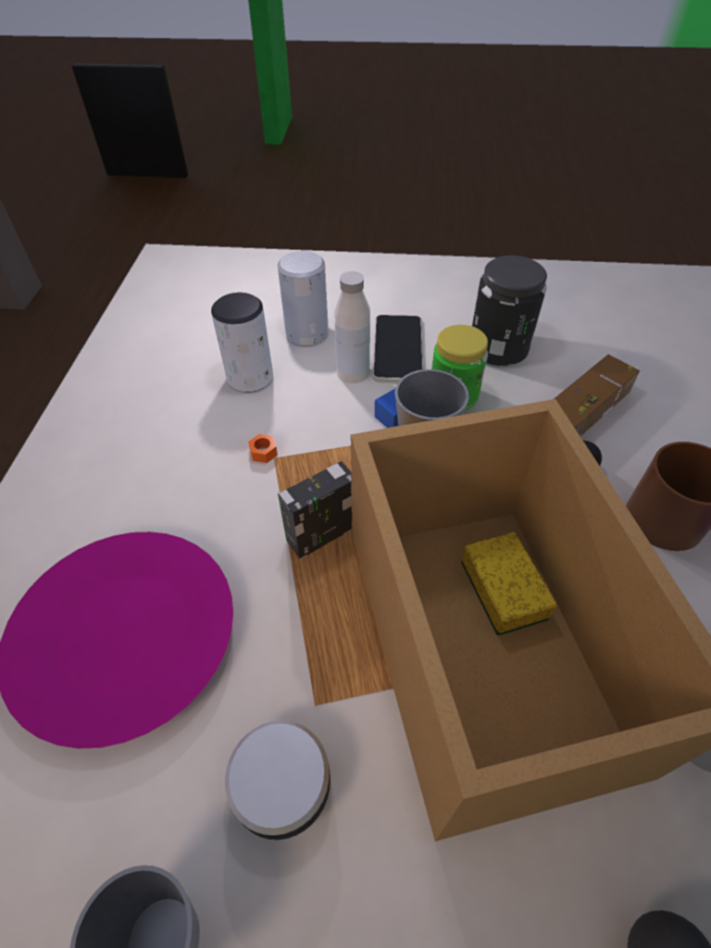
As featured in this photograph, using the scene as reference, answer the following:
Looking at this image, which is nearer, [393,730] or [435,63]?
[393,730]

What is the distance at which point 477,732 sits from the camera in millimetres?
520

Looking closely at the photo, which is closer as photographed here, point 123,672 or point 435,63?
point 123,672

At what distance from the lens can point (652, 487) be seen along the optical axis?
61.3 centimetres

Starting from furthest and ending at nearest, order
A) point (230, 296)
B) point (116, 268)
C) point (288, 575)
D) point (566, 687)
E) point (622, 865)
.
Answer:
point (116, 268) → point (230, 296) → point (288, 575) → point (566, 687) → point (622, 865)

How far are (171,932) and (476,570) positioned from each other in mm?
389

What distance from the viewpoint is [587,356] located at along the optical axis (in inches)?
33.68

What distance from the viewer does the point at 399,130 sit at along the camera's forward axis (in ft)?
9.904

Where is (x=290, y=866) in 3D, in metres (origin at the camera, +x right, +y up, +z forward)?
(-0.052, -0.311, 0.460)

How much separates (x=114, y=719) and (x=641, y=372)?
0.790 m

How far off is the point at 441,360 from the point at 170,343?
0.422 m

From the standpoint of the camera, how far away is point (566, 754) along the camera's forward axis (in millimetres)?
353

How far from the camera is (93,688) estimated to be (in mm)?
547

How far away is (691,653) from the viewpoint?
0.404m

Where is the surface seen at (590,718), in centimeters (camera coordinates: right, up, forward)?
(21.3, -22.2, 52.7)

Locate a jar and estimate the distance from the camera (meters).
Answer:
(509, 306), 0.760 meters

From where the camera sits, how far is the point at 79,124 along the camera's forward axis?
309.6 centimetres

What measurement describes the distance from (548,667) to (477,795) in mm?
244
